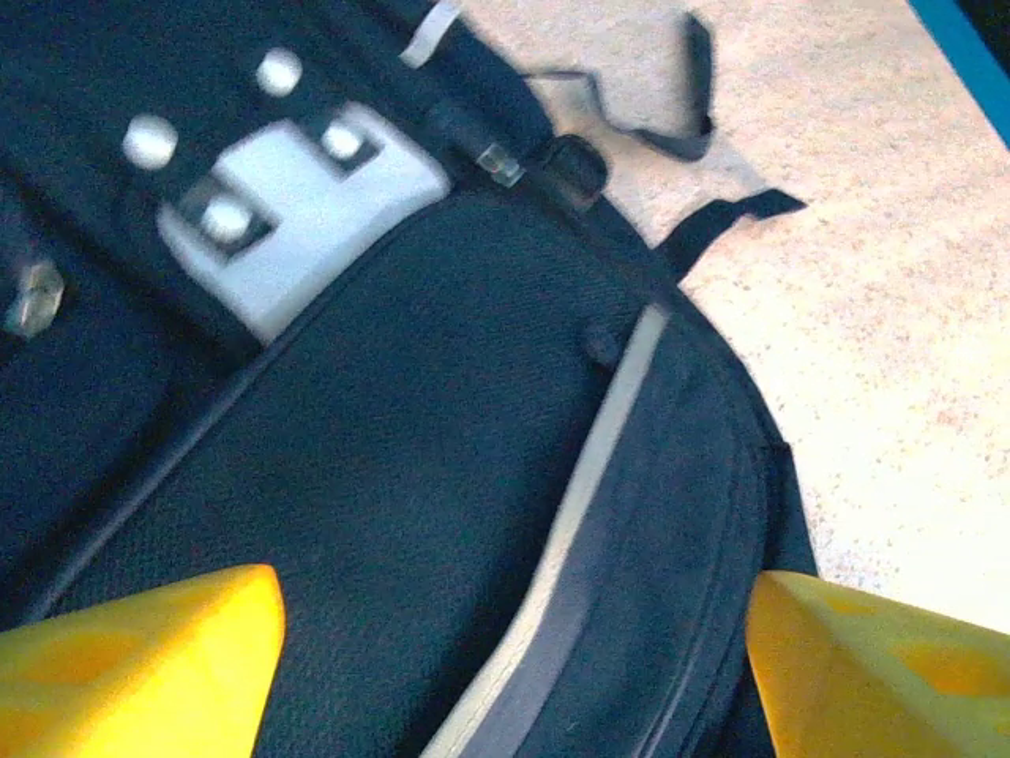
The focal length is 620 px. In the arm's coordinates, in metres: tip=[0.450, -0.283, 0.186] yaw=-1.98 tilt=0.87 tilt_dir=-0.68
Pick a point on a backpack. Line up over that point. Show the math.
Backpack: pixel (341, 330)
Going straight down, the gripper lands at: (421, 604)
Gap right in the picture ≈ -0.031 m
Gap up in the picture ≈ 0.080 m
Picture right, in the arm's axes = (cos(yaw), sin(yaw)) = (cos(-1.98), sin(-1.98)) = (-0.398, -0.917)
Picture up, in the arm's axes = (-sin(yaw), cos(yaw)) = (0.917, -0.398)
Move = gap right × picture right + gap up × picture up = -0.031 × (-0.398, -0.917) + 0.080 × (0.917, -0.398) = (0.086, -0.003) m
New position = tip + move = (0.450, -0.283) + (0.086, -0.003) = (0.536, -0.286) m
Length of the move = √(0.086² + (-0.003)²) = 0.086 m
Lined up before moving (within 0.02 m)? 0.086 ≥ 0.02, so no
